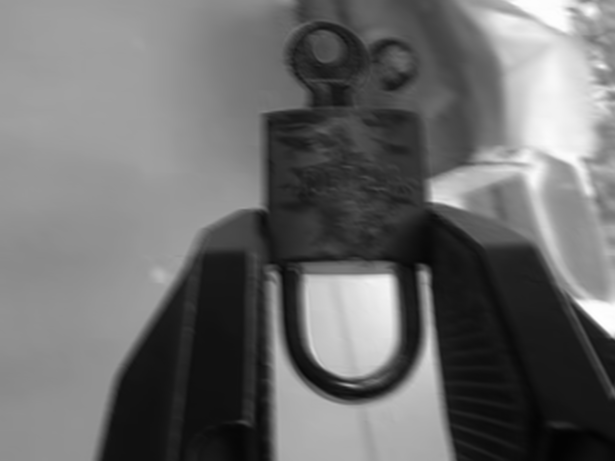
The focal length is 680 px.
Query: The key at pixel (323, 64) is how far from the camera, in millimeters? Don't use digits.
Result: One hundred eighteen millimetres
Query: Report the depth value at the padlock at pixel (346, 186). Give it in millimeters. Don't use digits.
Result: Ninety-eight millimetres
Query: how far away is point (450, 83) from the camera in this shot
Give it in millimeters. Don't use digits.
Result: Two hundred eighty-two millimetres
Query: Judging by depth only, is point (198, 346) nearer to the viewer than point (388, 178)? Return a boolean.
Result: True
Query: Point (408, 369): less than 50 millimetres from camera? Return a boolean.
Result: False
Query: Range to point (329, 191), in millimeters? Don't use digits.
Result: Ninety-seven millimetres
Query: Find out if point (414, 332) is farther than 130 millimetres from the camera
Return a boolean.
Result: False
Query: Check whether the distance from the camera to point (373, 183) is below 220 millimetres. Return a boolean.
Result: True
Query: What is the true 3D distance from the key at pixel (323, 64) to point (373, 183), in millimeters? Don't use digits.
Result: Thirty millimetres
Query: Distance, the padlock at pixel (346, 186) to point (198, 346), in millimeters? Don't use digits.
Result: Thirty-nine millimetres
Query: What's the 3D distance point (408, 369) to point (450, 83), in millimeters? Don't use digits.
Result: Two hundred five millimetres
